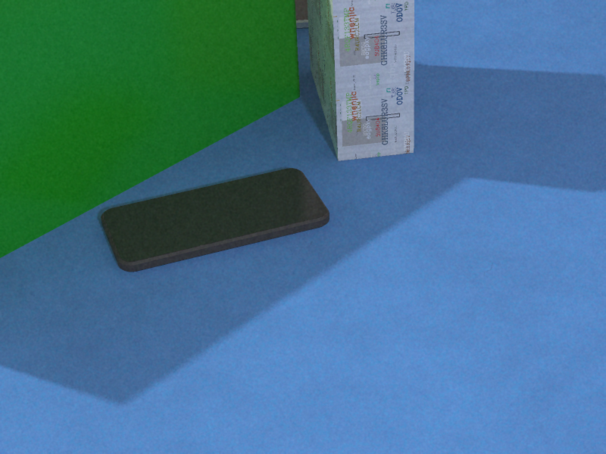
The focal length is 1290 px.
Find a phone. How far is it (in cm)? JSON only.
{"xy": [213, 219], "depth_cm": 87.1}
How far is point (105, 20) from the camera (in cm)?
84.7
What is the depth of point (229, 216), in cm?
87.3
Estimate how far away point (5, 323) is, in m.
0.801
